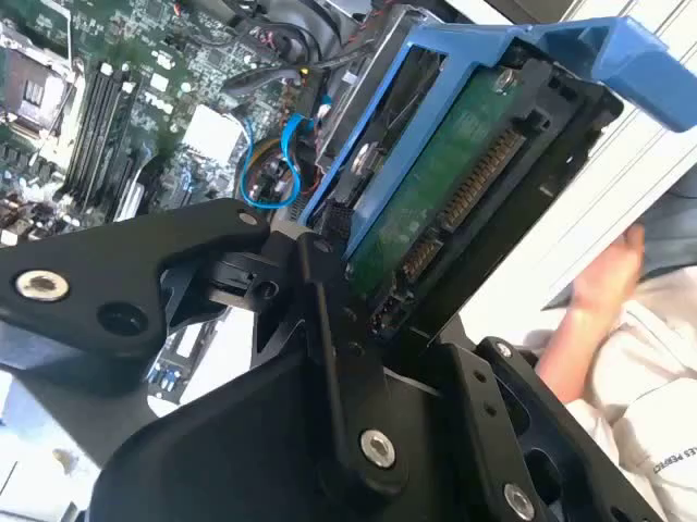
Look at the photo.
**Question:** Distance of the white sleeve at [645, 404] from the lens, in centimetres? Format: JSON
**Answer:** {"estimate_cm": 56.2}

**Question:** Tell me the distance from the viewpoint to the spot at pixel [47, 33]. Give it in centimetres. Format: JSON
**Answer:** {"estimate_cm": 36.7}

**Question:** Could you estimate how far the spot at pixel [117, 434] is from the camera, in centimetres? Format: JSON
**Answer:** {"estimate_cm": 6.1}

**Question:** Estimate depth: the spot at pixel [665, 469]. Give it in centimetres. Format: JSON
**Answer:** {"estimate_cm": 52.5}

**Question:** Need the farther of the spot at pixel [548, 281] and the spot at pixel [415, 484] from the camera. Format: JSON
**Answer:** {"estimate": "spot at pixel [548, 281]"}

